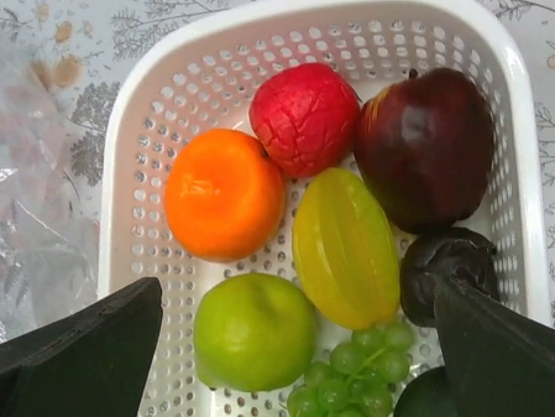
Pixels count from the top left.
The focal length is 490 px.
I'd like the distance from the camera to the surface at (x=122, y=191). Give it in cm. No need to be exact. roughly 30 cm
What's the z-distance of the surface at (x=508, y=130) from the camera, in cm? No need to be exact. roughly 22 cm
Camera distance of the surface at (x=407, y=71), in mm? roughly 298 mm
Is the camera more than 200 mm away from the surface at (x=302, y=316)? yes
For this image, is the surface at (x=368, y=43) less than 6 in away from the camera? no
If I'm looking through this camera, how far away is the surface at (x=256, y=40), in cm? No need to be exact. roughly 29 cm
